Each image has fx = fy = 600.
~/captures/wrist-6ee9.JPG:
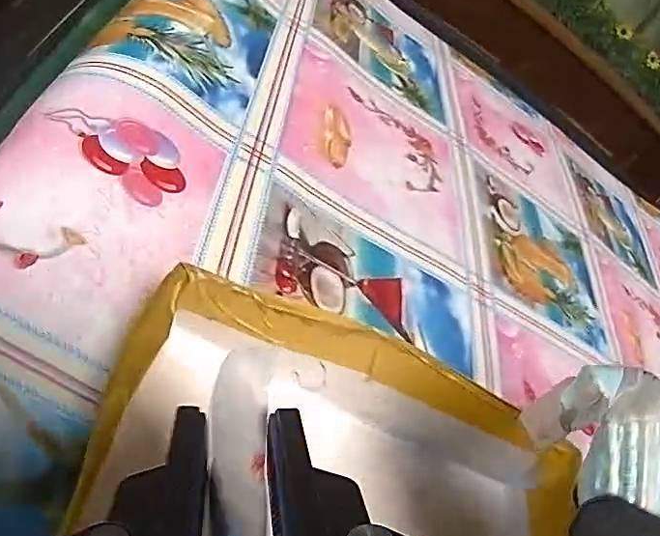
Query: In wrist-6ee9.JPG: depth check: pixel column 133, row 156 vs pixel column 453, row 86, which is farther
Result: pixel column 453, row 86
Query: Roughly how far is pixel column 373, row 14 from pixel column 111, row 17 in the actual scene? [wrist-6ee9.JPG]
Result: about 27.1 cm
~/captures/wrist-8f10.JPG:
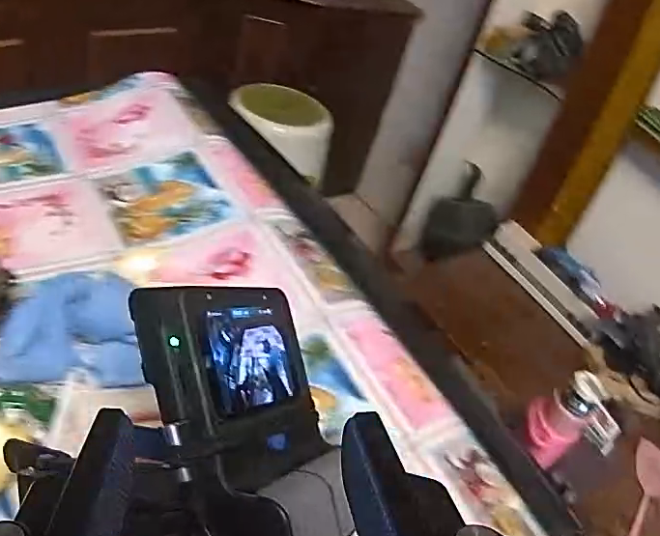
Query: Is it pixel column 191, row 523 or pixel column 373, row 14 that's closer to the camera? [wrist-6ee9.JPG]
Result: pixel column 191, row 523
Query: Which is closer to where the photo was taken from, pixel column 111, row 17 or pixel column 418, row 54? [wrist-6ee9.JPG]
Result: pixel column 111, row 17
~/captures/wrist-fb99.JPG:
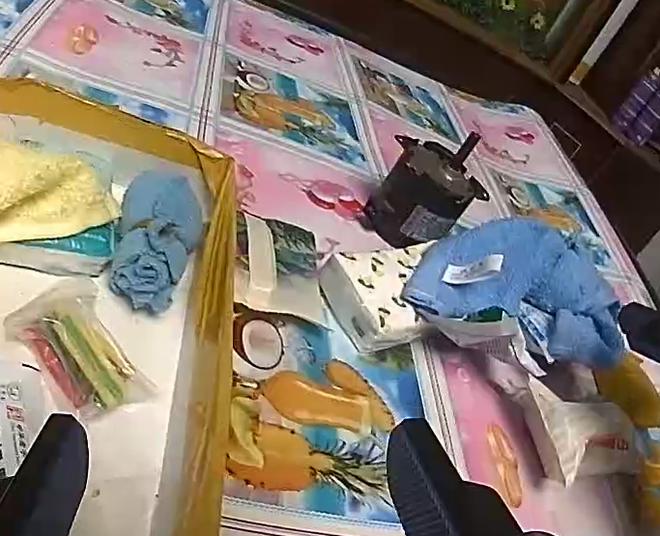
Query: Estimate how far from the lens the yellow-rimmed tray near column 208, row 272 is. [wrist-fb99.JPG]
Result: about 25.2 cm
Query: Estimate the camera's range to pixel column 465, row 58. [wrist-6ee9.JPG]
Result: about 56.3 cm
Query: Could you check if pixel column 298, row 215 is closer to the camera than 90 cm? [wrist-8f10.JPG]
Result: yes
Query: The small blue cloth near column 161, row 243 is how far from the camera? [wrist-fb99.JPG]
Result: about 24.1 cm
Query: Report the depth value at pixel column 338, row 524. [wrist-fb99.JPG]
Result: about 23.3 cm
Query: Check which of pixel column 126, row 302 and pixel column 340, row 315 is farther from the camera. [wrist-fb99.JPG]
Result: pixel column 340, row 315
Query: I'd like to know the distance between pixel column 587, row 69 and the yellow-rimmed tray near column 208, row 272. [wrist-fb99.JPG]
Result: about 176.1 cm
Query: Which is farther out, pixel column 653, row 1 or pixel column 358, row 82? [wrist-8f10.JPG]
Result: pixel column 358, row 82
